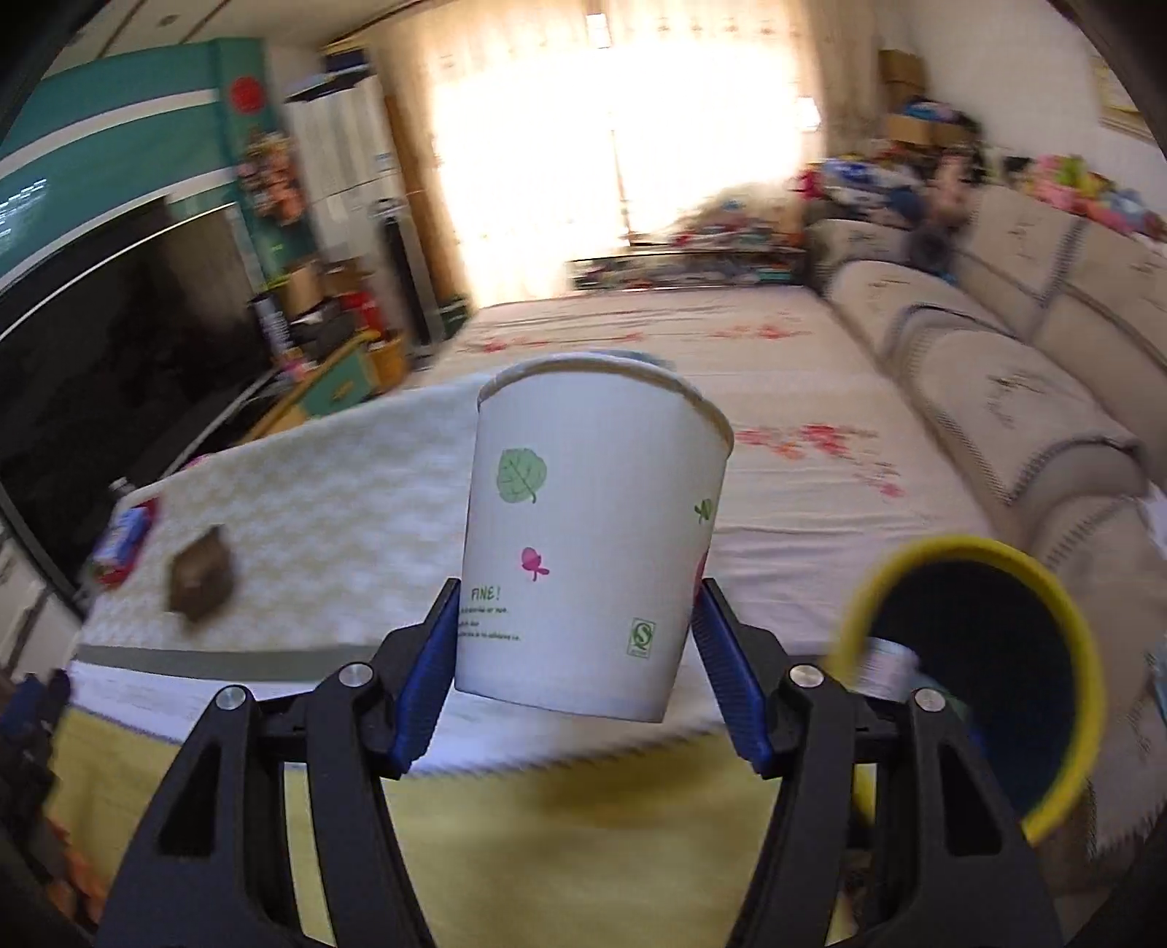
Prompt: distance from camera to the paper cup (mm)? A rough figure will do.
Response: Its depth is about 91 mm.

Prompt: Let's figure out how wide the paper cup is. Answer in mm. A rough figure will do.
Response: About 56 mm, judging by the image.

